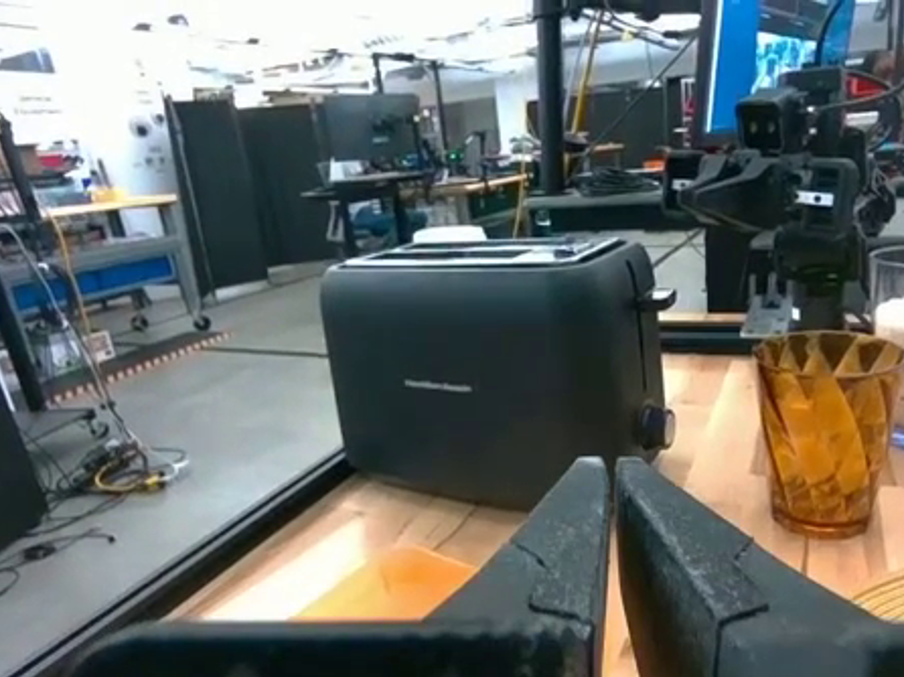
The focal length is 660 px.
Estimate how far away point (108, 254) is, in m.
3.682
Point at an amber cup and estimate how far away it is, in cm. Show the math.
Position in the image: (832, 505)
Opposite edges: (830, 333), (830, 536)
Size in the image = 536 - 333 = 203 px
Actual size ≈ 13.1 cm
Distance = focal length × actual size / size in the image = 660 × 13.1 / 203 = 42.6 cm
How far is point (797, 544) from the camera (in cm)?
41.1
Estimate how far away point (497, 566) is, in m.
0.069
